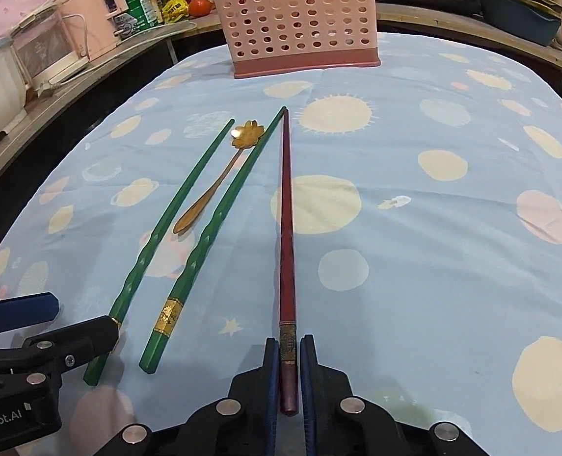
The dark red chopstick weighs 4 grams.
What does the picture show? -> A black gripper is over a table with a spotted light blue cloth, where chopsticks, a small fork-like utensil and a pink perforated holder are set out.
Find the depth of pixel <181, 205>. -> About 20.3 centimeters.
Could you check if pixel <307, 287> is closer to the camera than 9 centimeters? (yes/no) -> No.
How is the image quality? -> The scene is evenly lit and mostly clear, with the items on the table easy to make out.
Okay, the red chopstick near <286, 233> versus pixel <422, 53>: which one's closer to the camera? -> The red chopstick near <286, 233>.
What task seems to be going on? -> The gripper seems to be picking up a dark red chopstick, perhaps to put it in the pink holder.
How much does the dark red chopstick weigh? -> The dark red chopstick weighs 4 grams.
